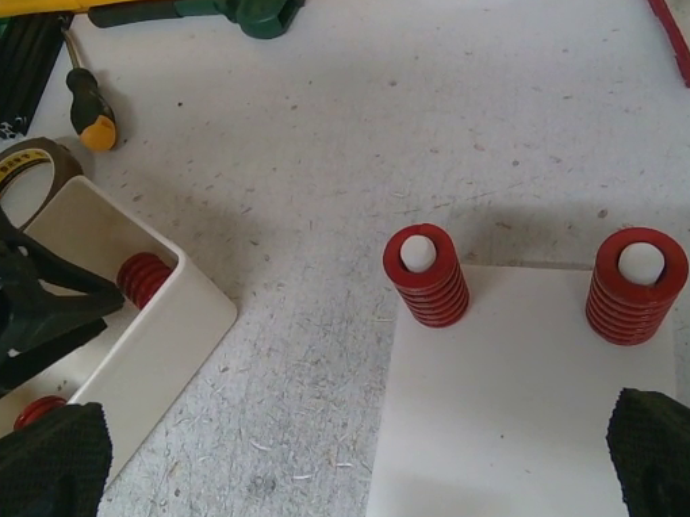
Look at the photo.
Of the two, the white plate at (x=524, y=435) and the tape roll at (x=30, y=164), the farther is the tape roll.
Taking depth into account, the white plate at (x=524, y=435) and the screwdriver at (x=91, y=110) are 37.0 cm apart.
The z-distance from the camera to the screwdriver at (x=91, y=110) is 39.5 cm.
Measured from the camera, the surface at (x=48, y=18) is 48.8 cm away.
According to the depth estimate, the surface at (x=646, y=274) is 18.3 cm from the camera.
